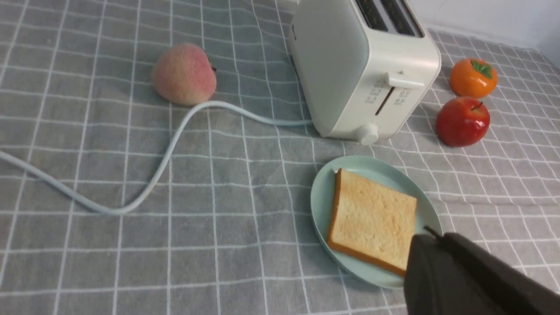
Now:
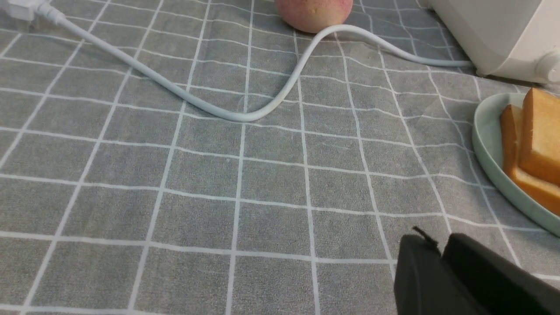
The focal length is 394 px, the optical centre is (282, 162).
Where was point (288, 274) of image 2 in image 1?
out of view
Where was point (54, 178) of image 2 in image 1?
out of view
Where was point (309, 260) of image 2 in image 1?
out of view
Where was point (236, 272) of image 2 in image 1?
out of view
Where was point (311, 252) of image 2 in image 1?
out of view
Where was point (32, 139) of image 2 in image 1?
out of view
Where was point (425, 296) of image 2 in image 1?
on the gripper
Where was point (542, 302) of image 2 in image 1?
on the gripper
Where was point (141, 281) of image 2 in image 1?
out of view
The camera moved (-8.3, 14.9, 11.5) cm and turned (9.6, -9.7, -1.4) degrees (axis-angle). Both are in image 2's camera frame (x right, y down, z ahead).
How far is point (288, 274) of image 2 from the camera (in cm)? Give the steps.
Same point in image 1: out of view, so can't triangulate
Depth: about 20.9 cm
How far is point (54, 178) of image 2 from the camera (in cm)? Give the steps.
Same point in image 1: out of view, so can't triangulate
Depth: about 22.0 cm
